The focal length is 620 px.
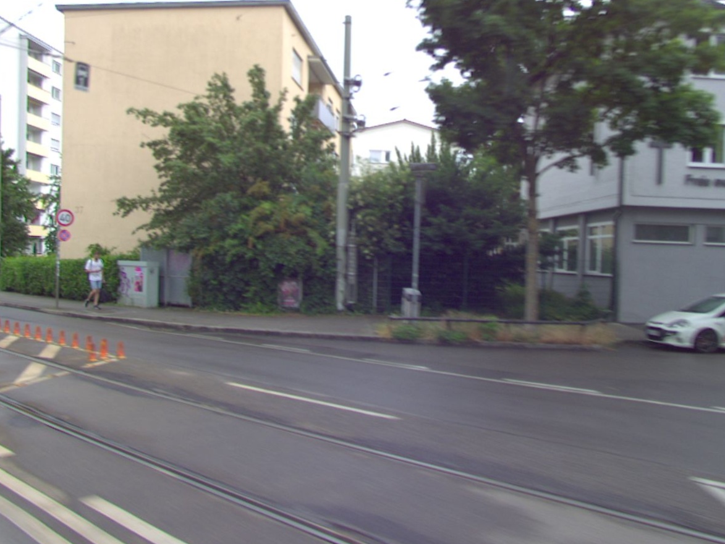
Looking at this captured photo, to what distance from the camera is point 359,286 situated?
65.0 feet

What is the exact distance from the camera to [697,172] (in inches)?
760

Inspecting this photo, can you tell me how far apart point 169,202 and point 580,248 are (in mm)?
17117

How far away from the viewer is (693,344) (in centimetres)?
1468

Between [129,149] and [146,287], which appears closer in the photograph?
[146,287]

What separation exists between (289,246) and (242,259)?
1606 millimetres

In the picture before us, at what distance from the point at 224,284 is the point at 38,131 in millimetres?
57280

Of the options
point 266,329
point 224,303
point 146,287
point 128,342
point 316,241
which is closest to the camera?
point 128,342

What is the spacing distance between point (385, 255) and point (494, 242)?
351 centimetres

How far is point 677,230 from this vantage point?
75.2ft

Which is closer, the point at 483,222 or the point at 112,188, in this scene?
the point at 483,222

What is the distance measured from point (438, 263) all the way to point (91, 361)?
12.5 metres

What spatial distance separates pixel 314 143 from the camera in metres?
22.6

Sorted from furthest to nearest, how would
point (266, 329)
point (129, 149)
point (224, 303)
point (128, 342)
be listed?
1. point (129, 149)
2. point (224, 303)
3. point (266, 329)
4. point (128, 342)

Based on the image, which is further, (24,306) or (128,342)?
(24,306)

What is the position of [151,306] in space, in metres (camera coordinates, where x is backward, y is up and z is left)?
(-21.41, -1.17, 7.32)

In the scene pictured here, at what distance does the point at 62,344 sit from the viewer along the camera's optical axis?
1218 centimetres

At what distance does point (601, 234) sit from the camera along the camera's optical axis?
74.9ft

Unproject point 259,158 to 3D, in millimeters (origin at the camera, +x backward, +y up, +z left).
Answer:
(-20568, 3678, 3429)

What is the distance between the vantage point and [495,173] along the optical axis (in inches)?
858

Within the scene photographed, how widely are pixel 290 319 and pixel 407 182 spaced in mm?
5813

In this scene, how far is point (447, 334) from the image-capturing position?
14714mm

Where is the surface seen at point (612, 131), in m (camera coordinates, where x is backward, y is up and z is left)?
(-16.82, 3.74, -6.86)
